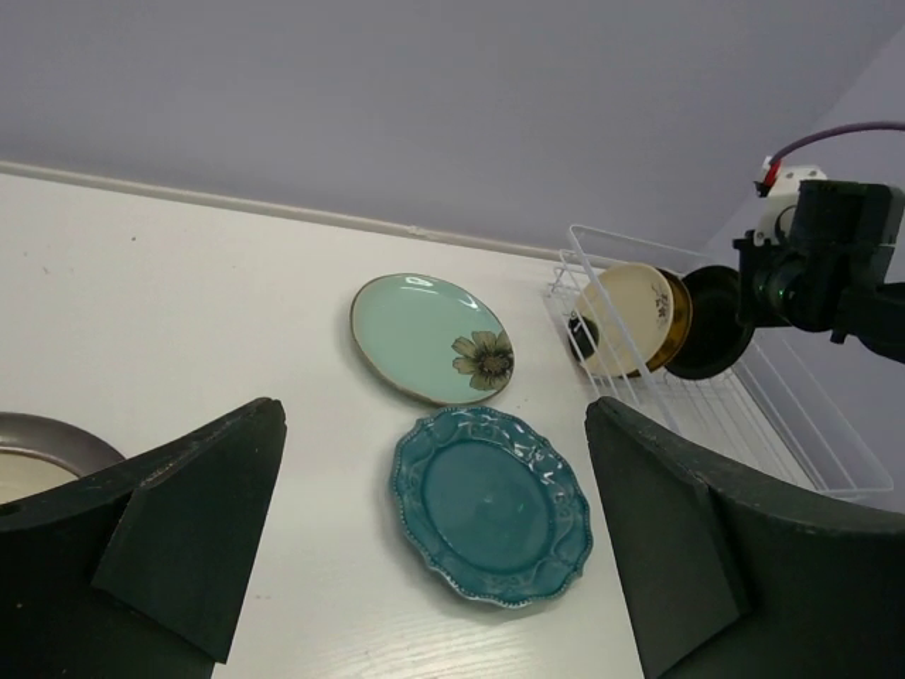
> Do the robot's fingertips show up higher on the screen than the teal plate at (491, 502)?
yes
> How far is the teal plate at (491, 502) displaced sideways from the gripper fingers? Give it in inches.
right 1.5 in
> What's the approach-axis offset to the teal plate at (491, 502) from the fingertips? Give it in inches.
~5.3 in
